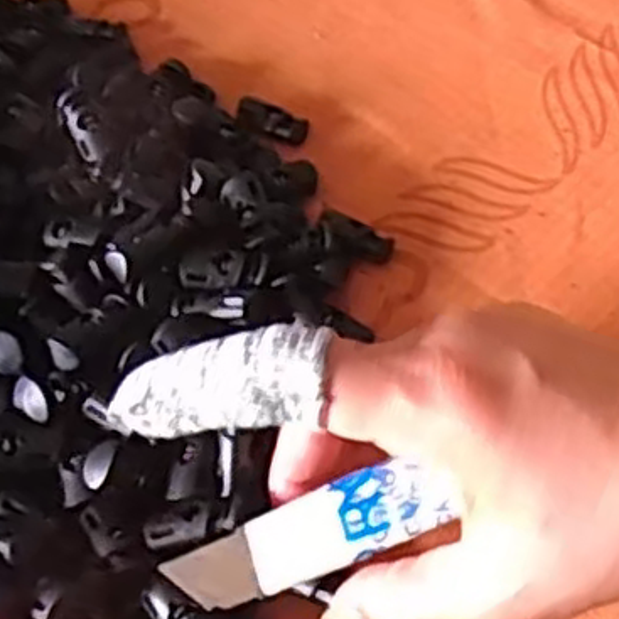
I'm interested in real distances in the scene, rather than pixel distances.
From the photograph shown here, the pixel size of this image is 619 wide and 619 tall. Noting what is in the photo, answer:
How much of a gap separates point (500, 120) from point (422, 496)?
0.556ft

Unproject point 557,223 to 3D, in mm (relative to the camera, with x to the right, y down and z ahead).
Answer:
(86, -30, 354)

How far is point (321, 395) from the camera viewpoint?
0.799 ft

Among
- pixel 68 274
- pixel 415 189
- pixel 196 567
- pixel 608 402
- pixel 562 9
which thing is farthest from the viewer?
pixel 562 9

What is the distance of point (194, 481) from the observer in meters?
0.299

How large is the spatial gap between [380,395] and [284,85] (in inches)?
7.80

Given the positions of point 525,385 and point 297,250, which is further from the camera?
point 297,250

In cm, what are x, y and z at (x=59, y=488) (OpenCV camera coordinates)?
(-7.0, 5.0, 31.0)

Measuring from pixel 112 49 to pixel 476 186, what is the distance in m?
0.158

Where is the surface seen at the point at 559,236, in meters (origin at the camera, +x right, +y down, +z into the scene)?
(0.086, -0.025, 0.350)

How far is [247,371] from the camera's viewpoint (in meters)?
0.248

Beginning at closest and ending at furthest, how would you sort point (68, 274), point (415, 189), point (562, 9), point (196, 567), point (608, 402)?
1. point (608, 402)
2. point (196, 567)
3. point (68, 274)
4. point (415, 189)
5. point (562, 9)

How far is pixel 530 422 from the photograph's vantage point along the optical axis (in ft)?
0.781

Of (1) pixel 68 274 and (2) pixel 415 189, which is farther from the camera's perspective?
(2) pixel 415 189

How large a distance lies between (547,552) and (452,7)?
0.257 metres

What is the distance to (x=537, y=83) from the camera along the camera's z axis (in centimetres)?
39.1

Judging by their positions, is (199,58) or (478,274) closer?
(478,274)

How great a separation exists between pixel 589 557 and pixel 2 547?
152 mm

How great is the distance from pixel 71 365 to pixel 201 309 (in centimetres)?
4.0

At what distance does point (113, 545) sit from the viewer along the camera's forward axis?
29.1cm

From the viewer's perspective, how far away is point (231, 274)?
32.8cm

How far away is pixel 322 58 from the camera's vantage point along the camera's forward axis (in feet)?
1.357

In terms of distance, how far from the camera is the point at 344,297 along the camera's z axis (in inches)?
13.76
